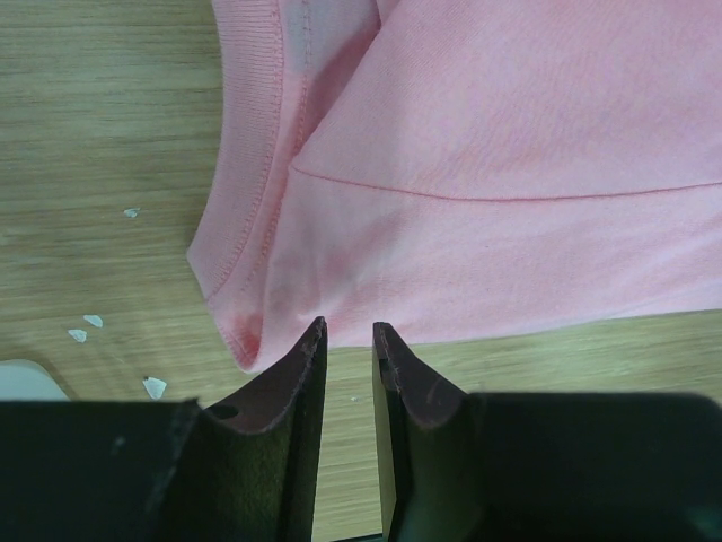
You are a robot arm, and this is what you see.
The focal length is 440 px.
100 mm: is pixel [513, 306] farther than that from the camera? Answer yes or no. Yes.
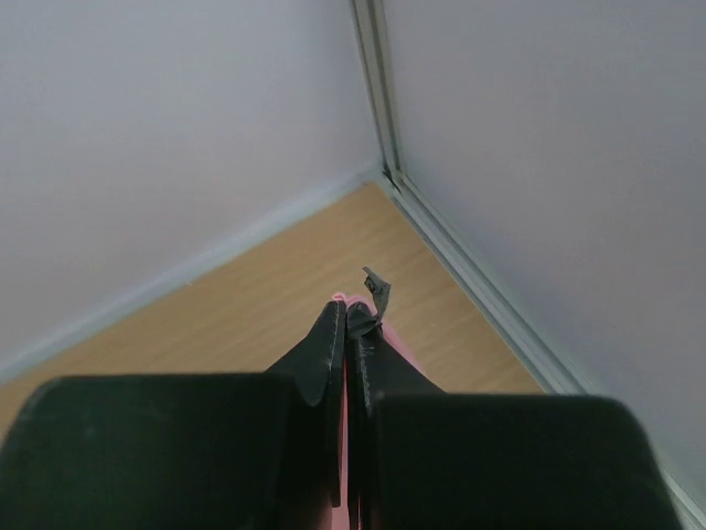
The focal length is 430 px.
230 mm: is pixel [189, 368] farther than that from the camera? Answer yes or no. Yes.
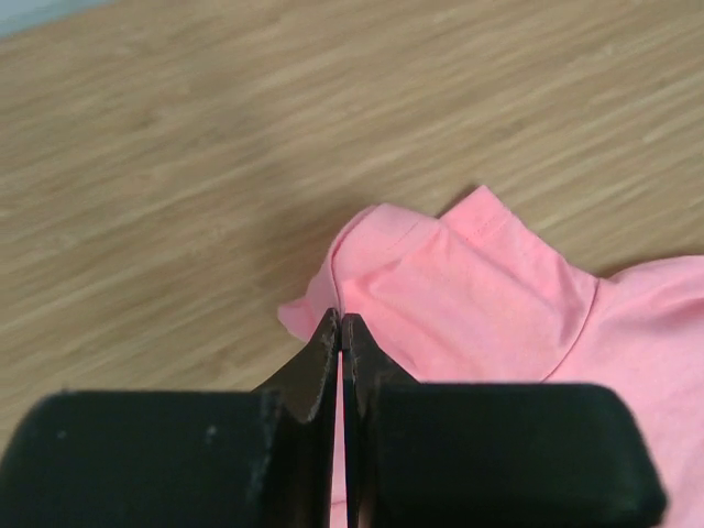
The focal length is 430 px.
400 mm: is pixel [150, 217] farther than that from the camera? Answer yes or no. No.
